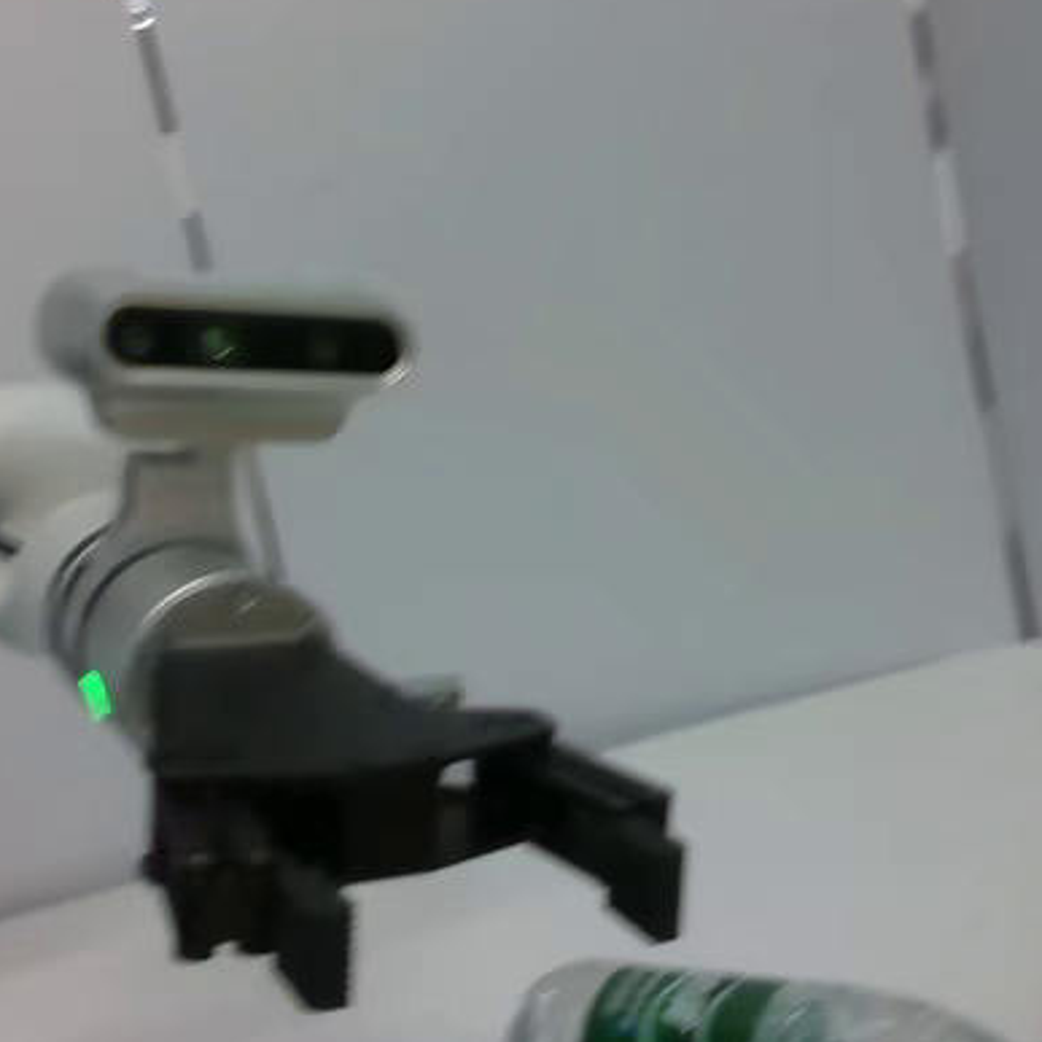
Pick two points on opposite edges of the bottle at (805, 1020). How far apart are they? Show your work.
Real size: about 12.9 cm
Edge pixels: (515, 1020), (965, 1020)
Apparent size = 965 - 515 = 450 px
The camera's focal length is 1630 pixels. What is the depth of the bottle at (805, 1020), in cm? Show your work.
Depth = focal length * real size / apparent size = 1630 * 12.9 / 450 = 46.7 cm
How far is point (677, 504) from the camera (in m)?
0.88
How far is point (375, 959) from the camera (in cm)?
66.1
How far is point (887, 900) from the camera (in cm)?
62.8
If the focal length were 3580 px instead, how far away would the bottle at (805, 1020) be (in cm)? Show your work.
Depth = focal length * real size / apparent size = 3580 * 12.9 / 450 = 102.6 cm
